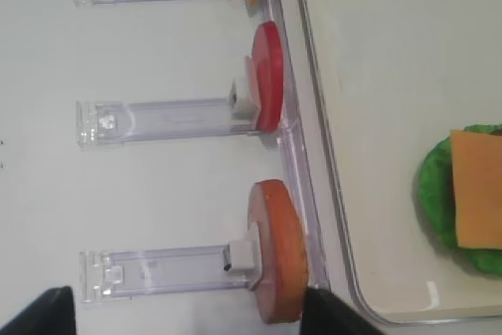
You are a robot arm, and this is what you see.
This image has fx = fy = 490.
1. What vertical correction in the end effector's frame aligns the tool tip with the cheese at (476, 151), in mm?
down: 30 millimeters
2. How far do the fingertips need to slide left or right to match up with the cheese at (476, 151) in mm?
right: 211 millimeters
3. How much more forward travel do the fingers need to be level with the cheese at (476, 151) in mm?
235 millimeters
